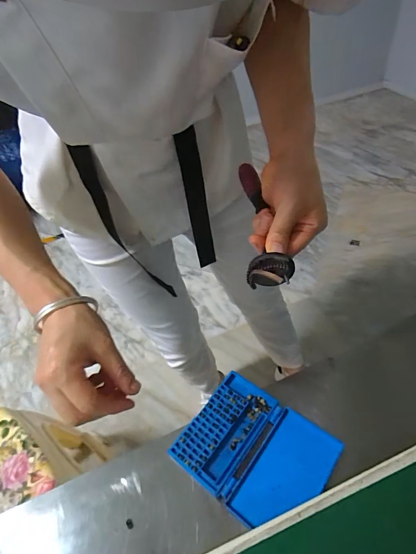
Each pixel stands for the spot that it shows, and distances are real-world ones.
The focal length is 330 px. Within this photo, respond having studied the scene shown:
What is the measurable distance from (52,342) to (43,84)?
218 millimetres

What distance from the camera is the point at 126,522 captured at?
11.20 inches

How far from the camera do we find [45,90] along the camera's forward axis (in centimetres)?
26.7

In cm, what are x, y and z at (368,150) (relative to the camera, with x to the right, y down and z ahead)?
(92.5, -72.5, 182.1)

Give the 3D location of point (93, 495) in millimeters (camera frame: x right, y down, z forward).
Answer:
(-102, 196, 302)

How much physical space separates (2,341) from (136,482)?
52.32 inches

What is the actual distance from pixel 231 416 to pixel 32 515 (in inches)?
7.62

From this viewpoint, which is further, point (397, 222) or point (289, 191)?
point (397, 222)

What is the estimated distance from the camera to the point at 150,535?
27.8cm

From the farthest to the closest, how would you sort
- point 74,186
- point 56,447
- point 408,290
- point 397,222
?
point 397,222 → point 408,290 → point 56,447 → point 74,186

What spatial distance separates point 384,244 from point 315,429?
140.5 centimetres

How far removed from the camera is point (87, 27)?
9.04 inches

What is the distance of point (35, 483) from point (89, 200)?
0.501 metres

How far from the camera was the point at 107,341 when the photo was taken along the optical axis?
335mm

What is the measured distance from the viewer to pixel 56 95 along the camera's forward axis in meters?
0.274

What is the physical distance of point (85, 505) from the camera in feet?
0.982

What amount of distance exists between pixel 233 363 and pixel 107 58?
3.265 ft

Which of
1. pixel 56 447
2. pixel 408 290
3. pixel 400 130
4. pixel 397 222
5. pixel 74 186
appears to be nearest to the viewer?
pixel 74 186

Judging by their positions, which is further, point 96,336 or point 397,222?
point 397,222

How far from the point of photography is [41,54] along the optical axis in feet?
0.783

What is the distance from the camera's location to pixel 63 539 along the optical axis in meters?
0.289

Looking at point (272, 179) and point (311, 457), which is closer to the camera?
point (311, 457)

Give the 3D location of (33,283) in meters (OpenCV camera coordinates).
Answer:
(-0.176, 0.007, 0.349)
